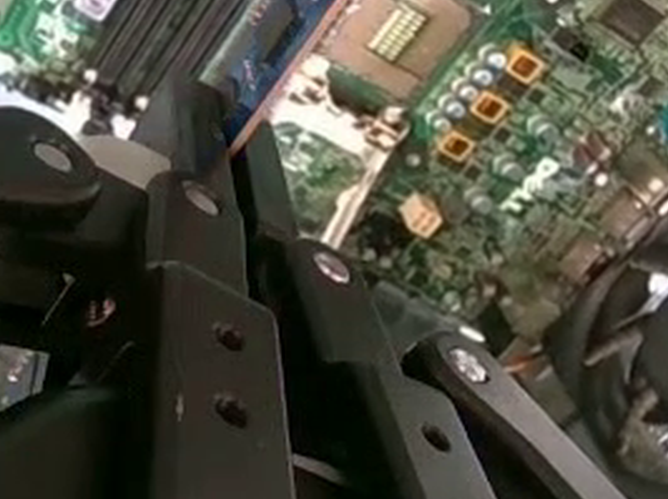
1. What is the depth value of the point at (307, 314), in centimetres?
approx. 11.4 cm
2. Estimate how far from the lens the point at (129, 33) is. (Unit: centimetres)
approx. 32.0 cm
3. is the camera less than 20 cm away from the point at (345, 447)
yes
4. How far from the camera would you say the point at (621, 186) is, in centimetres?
approx. 39.8 cm
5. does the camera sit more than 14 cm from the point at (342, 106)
yes
